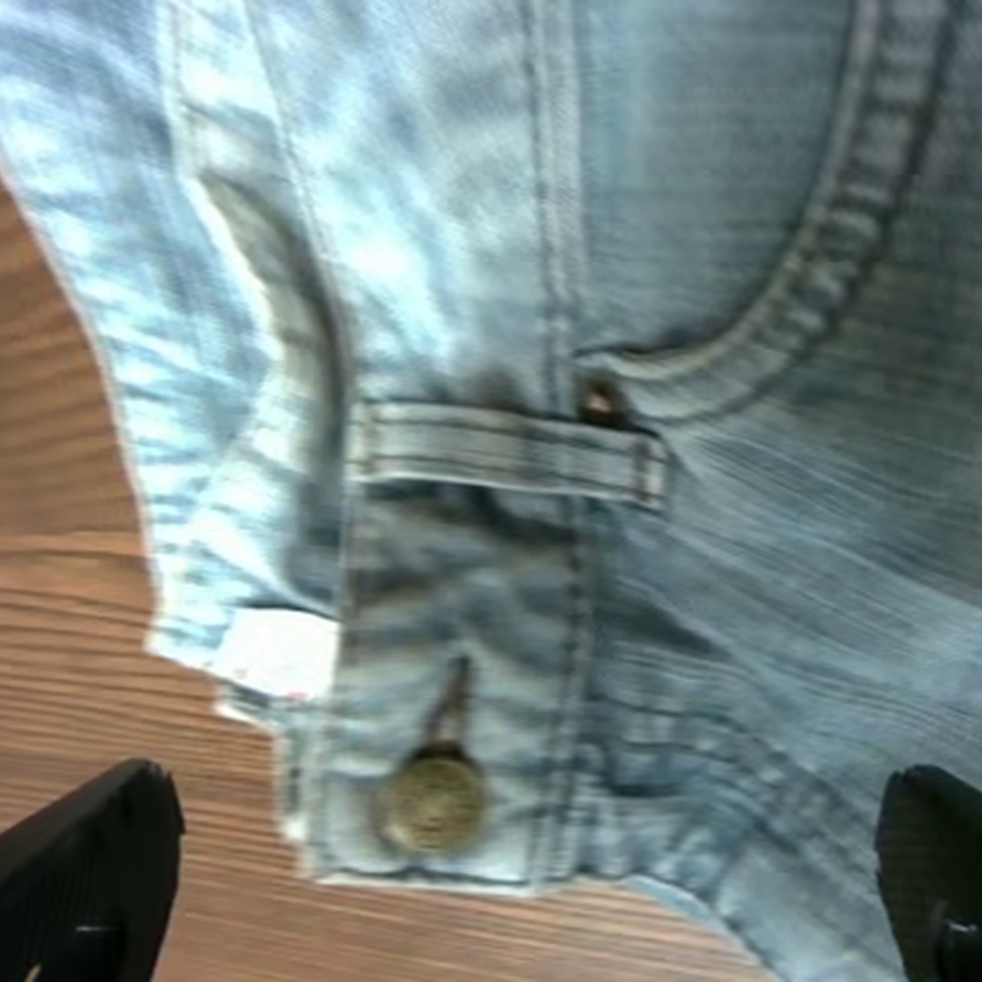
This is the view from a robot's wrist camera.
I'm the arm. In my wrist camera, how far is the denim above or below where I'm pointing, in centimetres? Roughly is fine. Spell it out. up two centimetres
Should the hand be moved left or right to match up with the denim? right
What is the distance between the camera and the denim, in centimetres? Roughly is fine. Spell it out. seventeen centimetres
